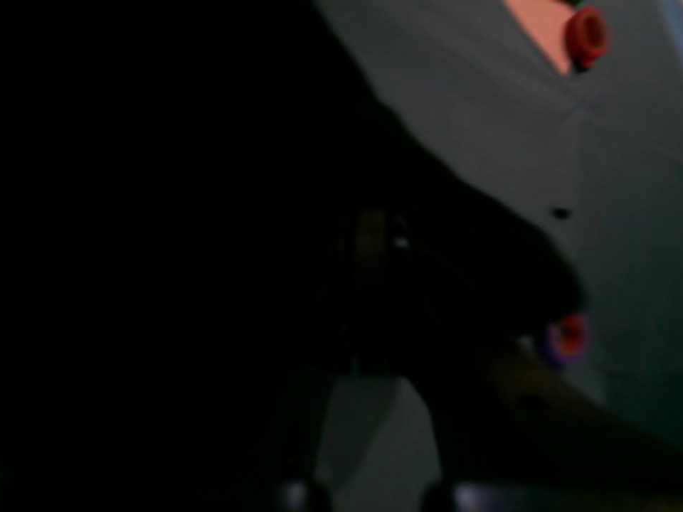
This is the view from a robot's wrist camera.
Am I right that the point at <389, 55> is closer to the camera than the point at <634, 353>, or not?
Yes
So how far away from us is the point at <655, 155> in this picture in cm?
It's 39.8cm away.
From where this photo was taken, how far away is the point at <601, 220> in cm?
Looks like 33.2cm.
